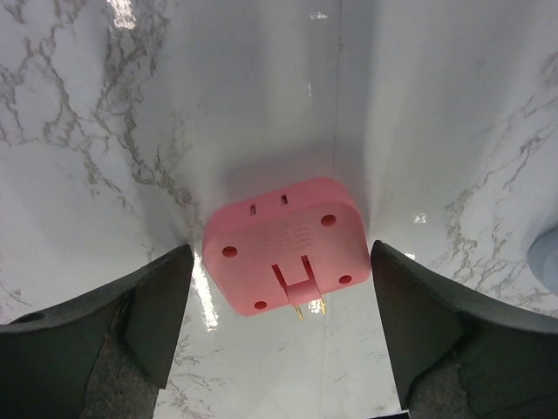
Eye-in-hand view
What distance is the pink adapter at (285, 246) from the robot's fingertips? Answer: roughly 1.7cm
